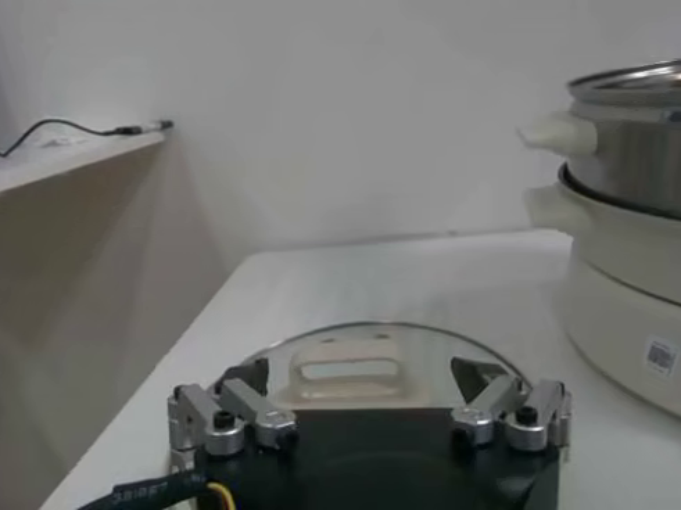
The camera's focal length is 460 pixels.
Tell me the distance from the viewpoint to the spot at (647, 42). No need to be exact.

571 millimetres

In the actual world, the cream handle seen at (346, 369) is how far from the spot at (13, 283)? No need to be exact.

790 millimetres

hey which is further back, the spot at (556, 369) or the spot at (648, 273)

the spot at (556, 369)

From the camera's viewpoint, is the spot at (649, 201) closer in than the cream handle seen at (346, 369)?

yes

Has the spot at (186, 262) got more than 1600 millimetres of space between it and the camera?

no

